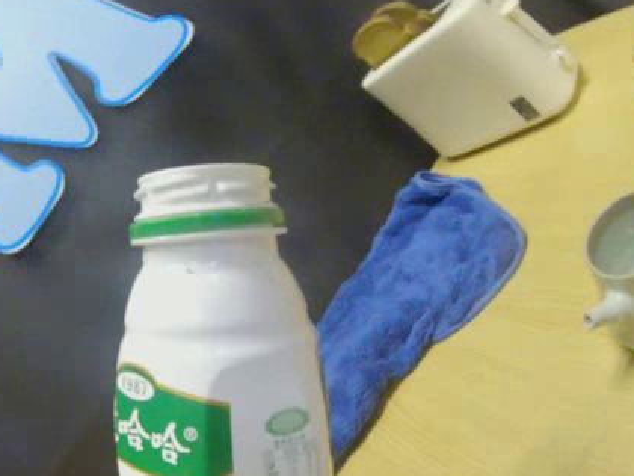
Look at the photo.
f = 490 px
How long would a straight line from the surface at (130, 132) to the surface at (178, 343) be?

about 22 in

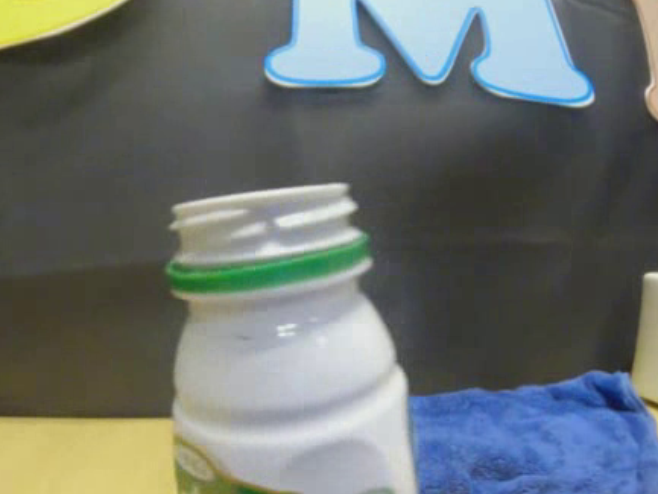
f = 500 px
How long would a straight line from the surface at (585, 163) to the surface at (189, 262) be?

about 23 in

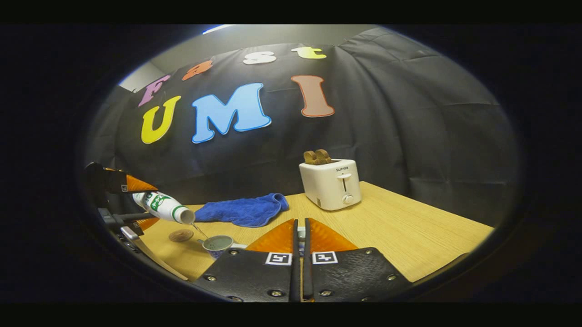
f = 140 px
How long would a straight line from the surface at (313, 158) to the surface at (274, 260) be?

about 14 in

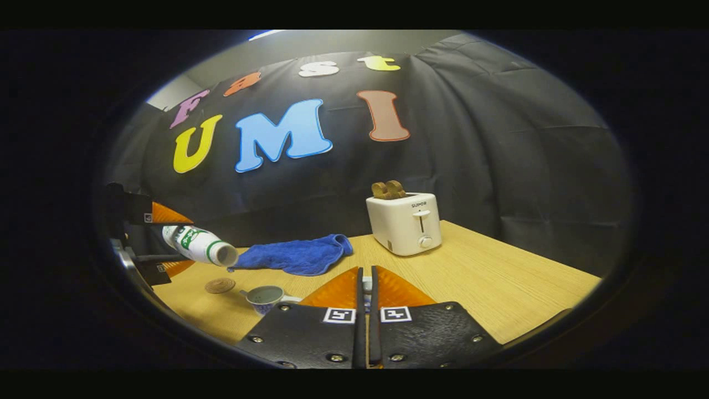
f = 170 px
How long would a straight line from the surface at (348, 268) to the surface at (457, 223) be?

about 18 in

